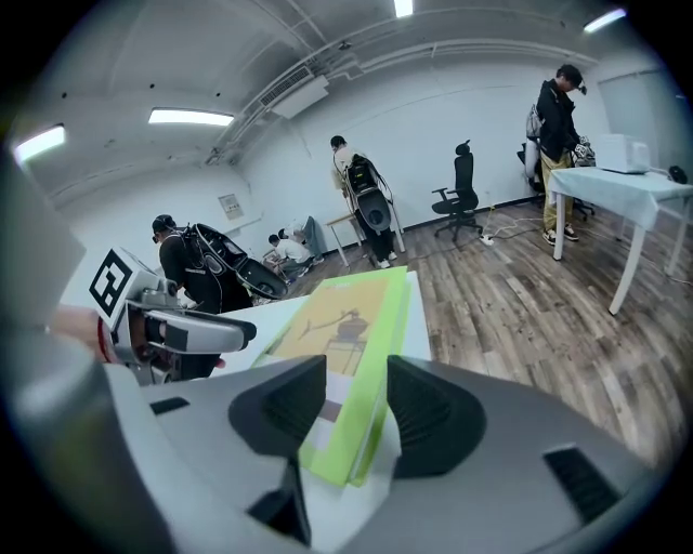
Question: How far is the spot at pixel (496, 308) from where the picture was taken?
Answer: Estimated at 86 cm.

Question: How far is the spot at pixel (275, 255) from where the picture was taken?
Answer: Estimated at 349 cm.

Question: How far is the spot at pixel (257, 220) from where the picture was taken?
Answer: Estimated at 342 cm.

